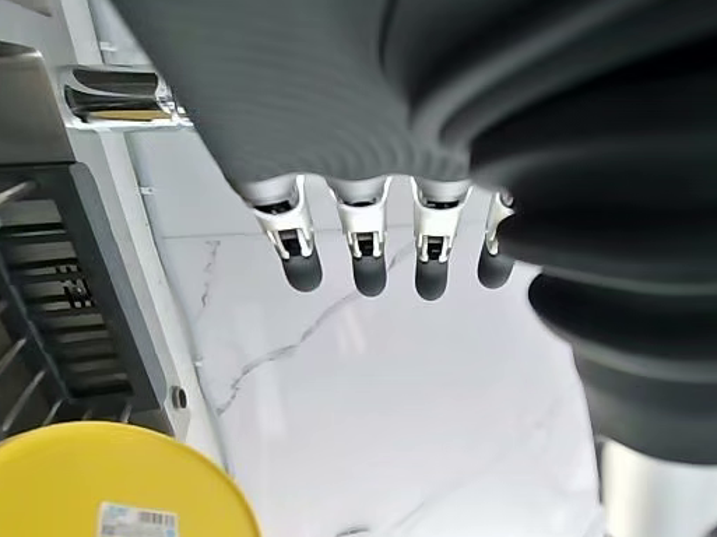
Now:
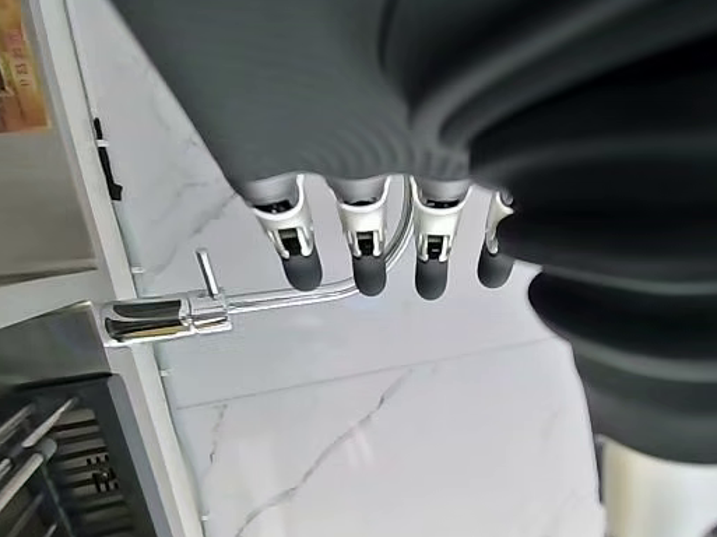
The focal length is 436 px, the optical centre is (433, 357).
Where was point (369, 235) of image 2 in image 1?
on the gripper
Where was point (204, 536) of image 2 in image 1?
[199, 381]
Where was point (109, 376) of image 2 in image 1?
[73, 164]
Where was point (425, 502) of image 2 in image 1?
[427, 375]
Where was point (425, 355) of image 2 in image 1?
hidden
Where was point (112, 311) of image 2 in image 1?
[72, 77]
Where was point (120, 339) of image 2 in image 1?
[85, 118]
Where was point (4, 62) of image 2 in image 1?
out of view
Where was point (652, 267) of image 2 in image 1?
on the gripper
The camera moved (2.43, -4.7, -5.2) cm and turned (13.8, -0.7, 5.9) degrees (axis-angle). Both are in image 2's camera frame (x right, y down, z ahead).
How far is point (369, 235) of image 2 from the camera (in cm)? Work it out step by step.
Same point in image 1: it moves with the camera, so can't triangulate
Depth by eye ~ 17.3 cm
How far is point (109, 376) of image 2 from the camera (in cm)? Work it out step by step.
Same point in image 1: (73, 164)
Lens distortion: small
Corrected for the turn = (73, 164) rotated by (-13.8, 0.7, -5.9) degrees = (92, 315)
Parallax in y = 315 - 376 = -61 px
Pixels from centre = 315 - 357 = -42 px
Depth = (focal length * move down - pixels from centre * move ahead) / parallax = (436 * (-4.7) - (-42) * (-5.2)) / (-61) = (-2049.2 - 218.4) / (-61) = -2267.6 / (-61) = 37.2 cm
